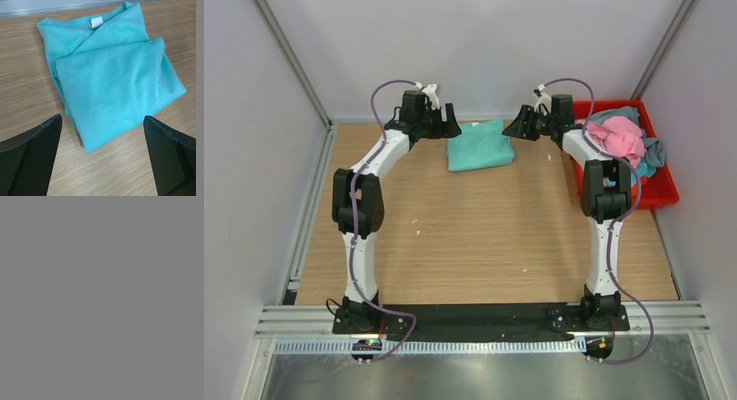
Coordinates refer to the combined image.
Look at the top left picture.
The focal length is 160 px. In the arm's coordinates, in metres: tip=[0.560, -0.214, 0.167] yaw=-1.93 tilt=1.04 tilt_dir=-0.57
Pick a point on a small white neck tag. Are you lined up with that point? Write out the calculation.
Small white neck tag: at (95, 22)
Spot straight below the gripper: (81, 118)
Gap right in the image ≈ 0.025 m
Gap up in the image ≈ 0.175 m
Image right, in the arm's axes = (cos(yaw), sin(yaw)) = (cos(-1.93), sin(-1.93)) = (-0.352, -0.936)
Image up, in the arm's axes = (-sin(yaw), cos(yaw)) = (0.936, -0.352)
Move = gap right · image right + gap up · image up = 0.025 · (-0.352, -0.936) + 0.175 · (0.936, -0.352) = (0.155, -0.085) m
Goal = tip + move = (0.560, -0.214) + (0.155, -0.085) = (0.715, -0.299) m
Distance to move = √(0.155² + (-0.085)²) = 0.177 m
Lined up (within 0.02 m)? 0.177 ≥ 0.02, so no
